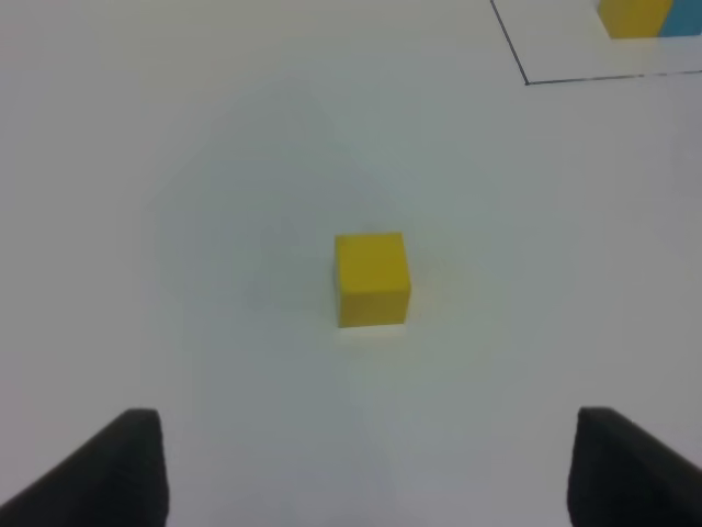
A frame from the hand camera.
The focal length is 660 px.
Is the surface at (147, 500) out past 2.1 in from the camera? Yes.
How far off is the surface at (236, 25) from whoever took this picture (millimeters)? 537 mm.
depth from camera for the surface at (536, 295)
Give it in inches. 15.9 in.
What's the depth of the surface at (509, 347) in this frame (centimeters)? 38.2 cm.
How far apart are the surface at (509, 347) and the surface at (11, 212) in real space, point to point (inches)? 12.3 in.
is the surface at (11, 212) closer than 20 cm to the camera No.
